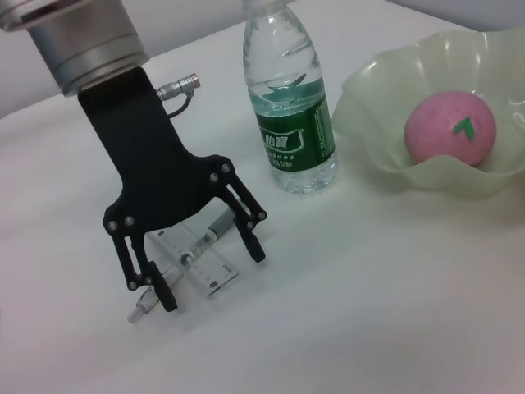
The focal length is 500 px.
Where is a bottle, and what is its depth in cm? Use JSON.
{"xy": [290, 98], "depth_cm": 37.5}
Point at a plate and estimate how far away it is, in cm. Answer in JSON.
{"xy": [386, 155], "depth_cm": 41.1}
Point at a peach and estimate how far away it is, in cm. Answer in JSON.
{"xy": [449, 130], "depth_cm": 37.4}
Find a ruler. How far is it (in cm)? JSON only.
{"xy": [192, 263], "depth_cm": 38.8}
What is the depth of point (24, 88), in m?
0.775
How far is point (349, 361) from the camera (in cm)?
29.9
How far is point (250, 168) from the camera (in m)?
0.486
